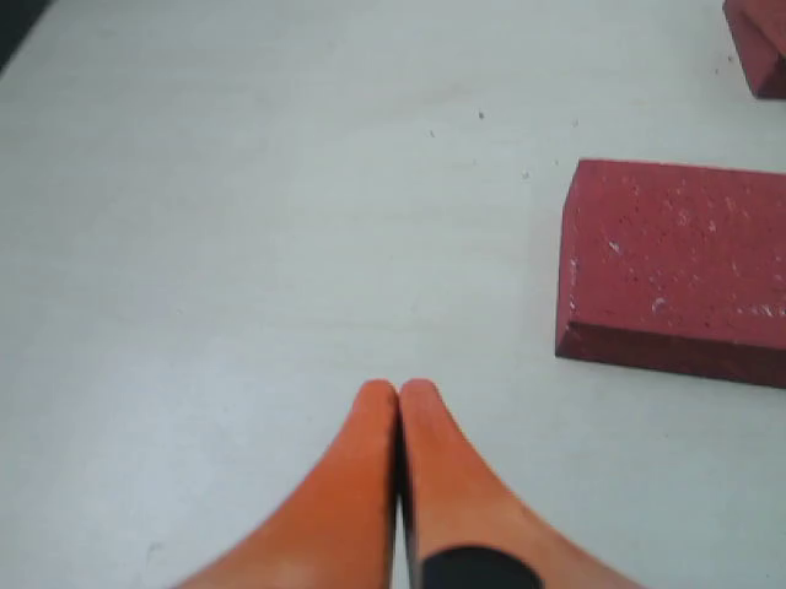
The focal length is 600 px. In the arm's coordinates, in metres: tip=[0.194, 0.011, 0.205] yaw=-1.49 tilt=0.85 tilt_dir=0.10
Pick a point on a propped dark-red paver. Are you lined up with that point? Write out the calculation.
Propped dark-red paver: at (672, 258)
Where the gripper would land if lowered vertically: (400, 531)
Gap right in the picture ≈ 0.149 m
Gap up in the picture ≈ 0.133 m
Picture right, in the arm's axes = (cos(yaw), sin(yaw)) = (cos(-1.49), sin(-1.49)) = (0.081, -0.997)
Picture up, in the arm's axes = (-sin(yaw), cos(yaw)) = (0.997, 0.081)
Move = gap right × picture right + gap up × picture up = 0.149 × (0.081, -0.997) + 0.133 × (0.997, 0.081) = (0.145, -0.138) m
Goal = tip + move = (0.194, 0.011) + (0.145, -0.138) = (0.339, -0.127) m
Distance to move = √(0.145² + (-0.138)²) = 0.200 m
Lined up (within 0.02 m)? 0.200 ≥ 0.02, so no
